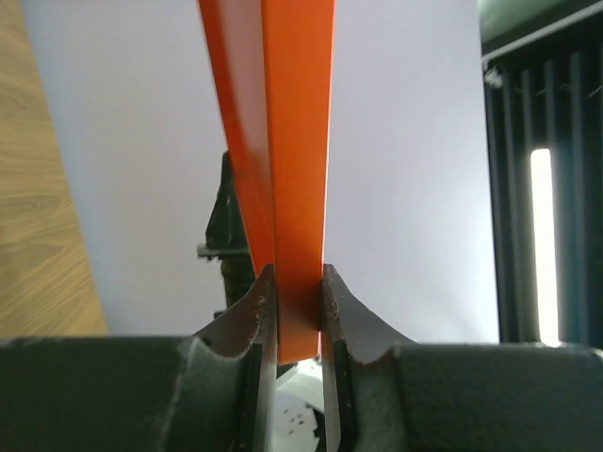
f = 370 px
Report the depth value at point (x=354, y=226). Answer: I'd say 85.0 centimetres.
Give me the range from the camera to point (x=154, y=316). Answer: Estimated at 79.0 centimetres.
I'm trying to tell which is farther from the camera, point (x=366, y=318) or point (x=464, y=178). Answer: Point (x=464, y=178).
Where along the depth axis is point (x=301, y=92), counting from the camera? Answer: About 8.8 centimetres.
